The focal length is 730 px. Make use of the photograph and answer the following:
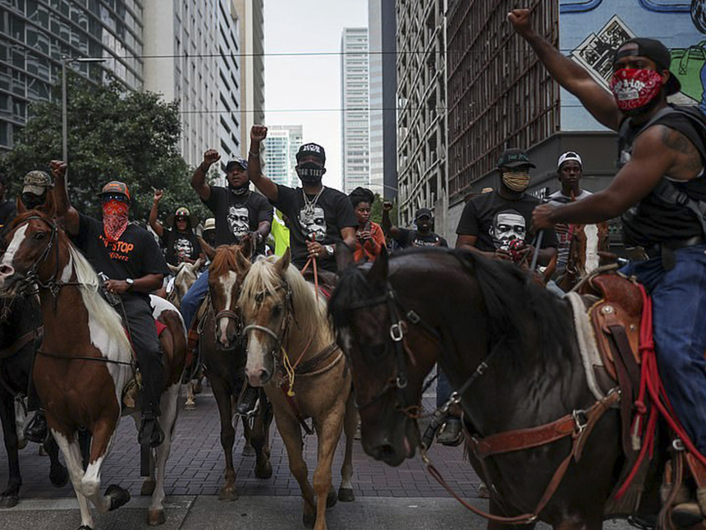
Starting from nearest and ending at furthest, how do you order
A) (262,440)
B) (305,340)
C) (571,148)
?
(305,340)
(262,440)
(571,148)

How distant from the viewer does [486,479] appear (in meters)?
3.30

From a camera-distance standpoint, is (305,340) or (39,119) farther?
(39,119)

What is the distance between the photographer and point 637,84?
129 inches

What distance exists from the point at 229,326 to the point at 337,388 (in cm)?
94

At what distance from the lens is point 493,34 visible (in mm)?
37526

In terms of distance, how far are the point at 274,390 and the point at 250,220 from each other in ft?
8.20

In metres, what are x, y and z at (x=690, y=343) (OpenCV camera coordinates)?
(1.40, 0.33, 3.05)

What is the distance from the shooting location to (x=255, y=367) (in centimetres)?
486

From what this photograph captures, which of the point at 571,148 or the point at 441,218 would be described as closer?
the point at 571,148

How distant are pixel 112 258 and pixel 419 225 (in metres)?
6.78

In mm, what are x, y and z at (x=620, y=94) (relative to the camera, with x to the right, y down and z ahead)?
(1202, -765, 3315)

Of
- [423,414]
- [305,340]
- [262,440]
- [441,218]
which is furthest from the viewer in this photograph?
[441,218]

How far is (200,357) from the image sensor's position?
22.9ft

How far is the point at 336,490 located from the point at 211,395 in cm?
608

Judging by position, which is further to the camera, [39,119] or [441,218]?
[441,218]

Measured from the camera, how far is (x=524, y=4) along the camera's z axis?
3181 centimetres

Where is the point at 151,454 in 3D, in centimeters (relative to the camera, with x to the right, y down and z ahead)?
(-166, 156, 603)

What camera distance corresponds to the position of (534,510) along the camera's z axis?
3.09m

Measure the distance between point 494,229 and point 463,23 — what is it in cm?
4261

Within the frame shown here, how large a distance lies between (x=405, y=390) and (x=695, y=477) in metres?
1.26

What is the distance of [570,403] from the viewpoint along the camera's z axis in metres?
3.11

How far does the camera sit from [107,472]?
7097mm
